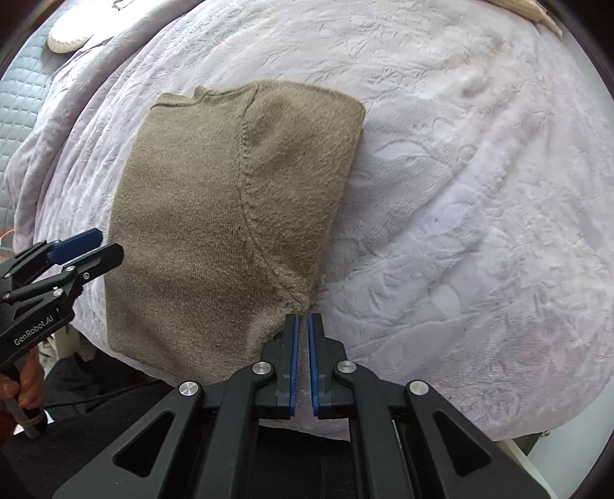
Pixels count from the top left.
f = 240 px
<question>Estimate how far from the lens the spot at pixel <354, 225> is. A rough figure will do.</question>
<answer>About 16 centimetres</answer>
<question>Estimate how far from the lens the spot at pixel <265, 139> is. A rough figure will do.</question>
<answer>About 13 centimetres</answer>
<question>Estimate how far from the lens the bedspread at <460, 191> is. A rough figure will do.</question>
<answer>About 14 centimetres</answer>
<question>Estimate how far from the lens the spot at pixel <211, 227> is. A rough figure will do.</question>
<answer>About 14 centimetres</answer>
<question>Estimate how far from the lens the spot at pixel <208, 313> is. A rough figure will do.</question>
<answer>About 14 centimetres</answer>
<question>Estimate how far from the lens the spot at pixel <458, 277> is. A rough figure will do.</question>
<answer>About 14 centimetres</answer>
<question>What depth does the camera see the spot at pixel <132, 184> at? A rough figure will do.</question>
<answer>About 15 centimetres</answer>
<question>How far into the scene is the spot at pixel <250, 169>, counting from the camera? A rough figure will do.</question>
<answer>About 13 centimetres</answer>
